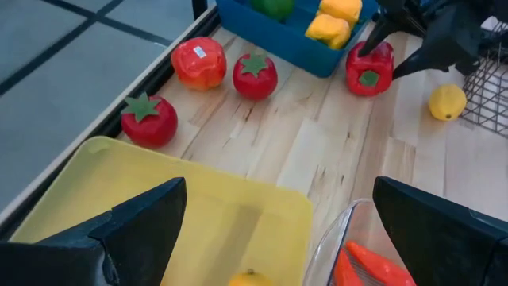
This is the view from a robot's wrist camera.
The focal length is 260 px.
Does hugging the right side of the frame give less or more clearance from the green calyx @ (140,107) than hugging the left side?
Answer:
More
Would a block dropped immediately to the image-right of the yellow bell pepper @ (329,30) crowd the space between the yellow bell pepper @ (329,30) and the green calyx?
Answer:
No
